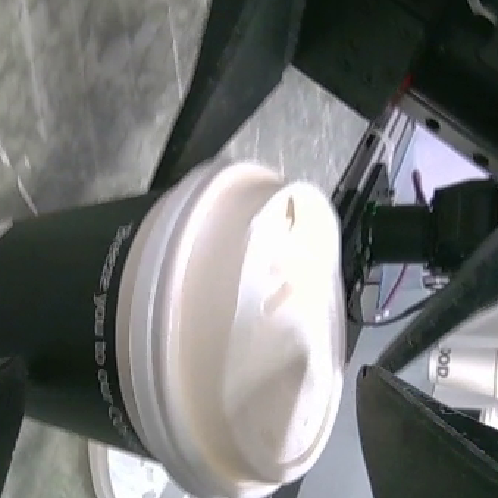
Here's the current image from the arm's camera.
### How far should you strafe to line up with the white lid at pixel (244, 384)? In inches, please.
right by 0.5

